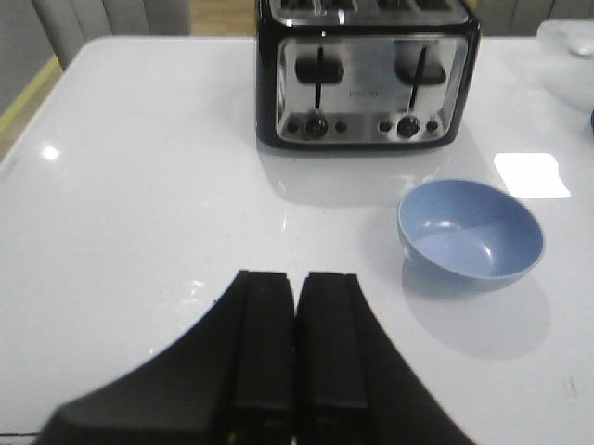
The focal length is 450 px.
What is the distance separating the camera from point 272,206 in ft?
1.73

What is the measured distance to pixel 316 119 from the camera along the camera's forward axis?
1.843 ft

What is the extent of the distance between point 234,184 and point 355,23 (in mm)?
230

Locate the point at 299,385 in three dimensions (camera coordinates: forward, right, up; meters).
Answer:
(0.080, 0.000, -0.032)

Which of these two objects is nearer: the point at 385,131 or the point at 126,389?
the point at 126,389

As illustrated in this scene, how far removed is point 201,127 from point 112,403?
23.70 inches

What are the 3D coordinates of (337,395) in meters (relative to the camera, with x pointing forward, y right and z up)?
(0.074, 0.006, -0.031)

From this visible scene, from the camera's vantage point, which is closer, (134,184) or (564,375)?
(564,375)

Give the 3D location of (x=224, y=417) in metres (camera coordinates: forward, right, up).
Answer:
(0.069, -0.011, -0.032)

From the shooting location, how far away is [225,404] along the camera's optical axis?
71 millimetres

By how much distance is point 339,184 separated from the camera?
558mm

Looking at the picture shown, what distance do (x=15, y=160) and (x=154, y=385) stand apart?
612 mm

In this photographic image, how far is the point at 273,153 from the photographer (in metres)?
0.60

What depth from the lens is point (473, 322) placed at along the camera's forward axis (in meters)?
0.42

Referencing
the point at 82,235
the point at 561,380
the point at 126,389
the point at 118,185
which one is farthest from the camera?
the point at 118,185

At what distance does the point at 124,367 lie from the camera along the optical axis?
1.255ft

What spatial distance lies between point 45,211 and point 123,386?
20.19 inches

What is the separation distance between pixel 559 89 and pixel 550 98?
2.7cm

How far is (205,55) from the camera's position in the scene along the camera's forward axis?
31.67 inches

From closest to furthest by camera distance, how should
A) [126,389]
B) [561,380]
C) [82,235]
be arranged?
[126,389]
[561,380]
[82,235]

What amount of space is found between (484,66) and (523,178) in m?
0.30

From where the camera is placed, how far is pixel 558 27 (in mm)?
727
